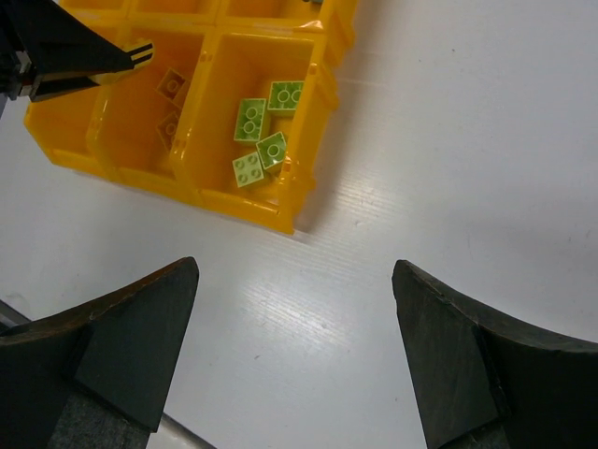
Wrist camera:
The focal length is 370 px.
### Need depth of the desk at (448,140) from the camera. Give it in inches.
13.7in

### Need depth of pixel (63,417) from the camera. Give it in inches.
2.8in

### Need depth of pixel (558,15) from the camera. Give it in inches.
12.9in

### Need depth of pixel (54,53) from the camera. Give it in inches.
11.2in

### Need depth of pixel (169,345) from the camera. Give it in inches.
4.8in

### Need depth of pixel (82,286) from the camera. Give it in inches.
19.0in

